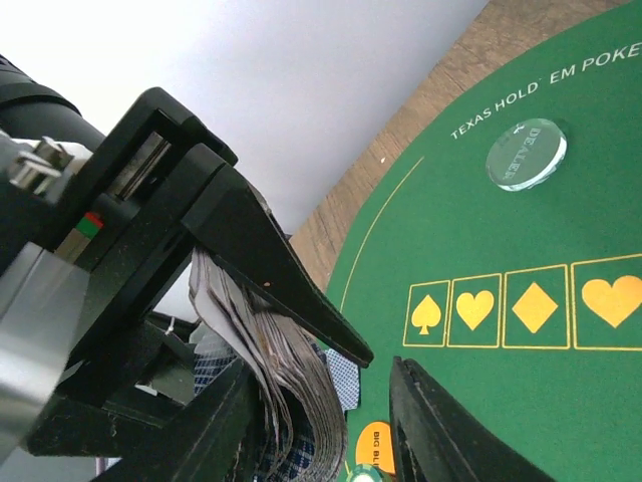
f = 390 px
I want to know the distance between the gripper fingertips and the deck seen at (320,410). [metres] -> 0.007 metres
